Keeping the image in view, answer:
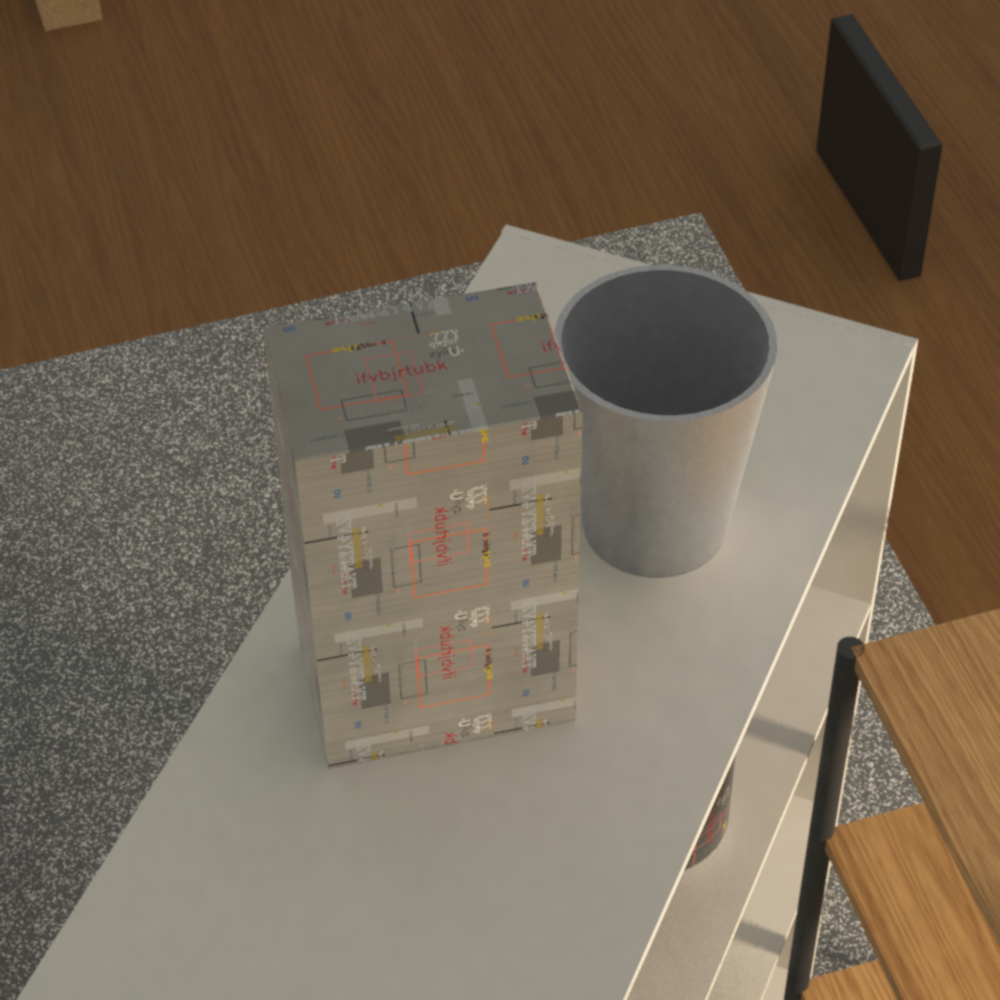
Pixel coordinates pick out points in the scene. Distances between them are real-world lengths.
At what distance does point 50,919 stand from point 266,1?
2.220 meters

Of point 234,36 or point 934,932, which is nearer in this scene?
point 934,932

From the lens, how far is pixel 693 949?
1.065 metres

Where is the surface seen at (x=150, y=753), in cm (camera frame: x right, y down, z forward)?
(-23.0, 16.7, 158.3)

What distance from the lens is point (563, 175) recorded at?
3.226 meters

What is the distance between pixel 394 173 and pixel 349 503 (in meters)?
2.467

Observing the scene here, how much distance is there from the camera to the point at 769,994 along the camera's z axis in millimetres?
1453

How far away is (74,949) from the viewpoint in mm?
862

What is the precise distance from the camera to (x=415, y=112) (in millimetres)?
3317

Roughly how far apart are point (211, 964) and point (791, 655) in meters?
0.410

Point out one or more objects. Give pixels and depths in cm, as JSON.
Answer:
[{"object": "cup", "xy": [664, 367], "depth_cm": 97.4}]

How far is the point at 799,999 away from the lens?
4.237ft

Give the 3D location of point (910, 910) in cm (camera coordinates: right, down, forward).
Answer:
(19.6, 19.6, 115.1)

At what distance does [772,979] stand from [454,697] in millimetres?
630

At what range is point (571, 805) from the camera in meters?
0.901

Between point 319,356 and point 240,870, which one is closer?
point 319,356

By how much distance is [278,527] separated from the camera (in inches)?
67.49

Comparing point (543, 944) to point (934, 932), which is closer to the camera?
point (543, 944)
